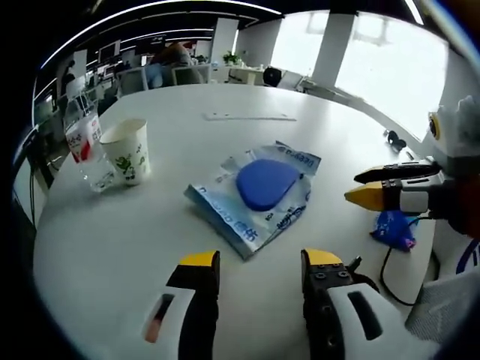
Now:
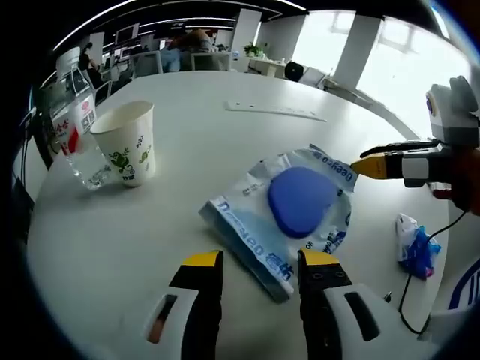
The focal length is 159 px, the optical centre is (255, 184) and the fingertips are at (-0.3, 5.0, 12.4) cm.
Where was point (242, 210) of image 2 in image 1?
[216, 192]
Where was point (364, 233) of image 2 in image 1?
[325, 206]
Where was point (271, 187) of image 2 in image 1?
[239, 175]
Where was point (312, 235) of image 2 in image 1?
[273, 209]
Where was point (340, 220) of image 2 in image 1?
[301, 196]
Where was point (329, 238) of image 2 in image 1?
[289, 211]
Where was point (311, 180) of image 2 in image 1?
[274, 168]
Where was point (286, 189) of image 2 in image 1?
[251, 176]
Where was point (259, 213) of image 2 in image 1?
[229, 194]
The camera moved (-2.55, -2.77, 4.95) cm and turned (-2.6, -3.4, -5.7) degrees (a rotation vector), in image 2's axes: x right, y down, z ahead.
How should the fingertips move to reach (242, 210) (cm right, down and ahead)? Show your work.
Match in image 1: (216, 192)
Lens distortion: small
With the camera's turn undone = (216, 192) rotated by (2.6, 3.4, 5.7) degrees = (226, 181)
Shift in y = 181 − 210 = -29 px
Pixels from centre = 181 − 184 = -3 px
Depth = (focal length × move down − pixels from centre × move ahead) ÷ shift = (159 × (-2.77) − (-3) × 4.95) ÷ (-29) = (-440.43 − (-14.85)) ÷ (-29) = -425.58 ÷ (-29) = 14.7 cm
Right of the camera = (x − centre x) × depth ÷ focal length = (242 − 255) × 14.7 ÷ 159 = -1.2 cm
Down from the camera = (y − centre y) × depth ÷ focal length = (210 − 184) × 14.7 ÷ 159 = 2.4 cm
Offset = (right, down, depth) − fingertips = (-1.2, 2.4, 14.7) − (-0.3, 5.0, 12.4) = (-0.9, -2.6, 2.3) cm
Would closing now pinch that exact spot? no
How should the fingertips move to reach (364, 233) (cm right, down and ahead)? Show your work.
Match in image 1: (325, 206)
Lens distortion: too large to triangulate
Depth ≈ 17.0 cm
Right of the camera ≈ 14.8 cm
Down from the camera ≈ 6.6 cm
Offset = (right, down, depth) − fingertips = (14.8, 6.6, 17.0) − (-0.3, 5.0, 12.4) = (15.1, 1.6, 4.6) cm
Would closing now pinch that exact spot? no
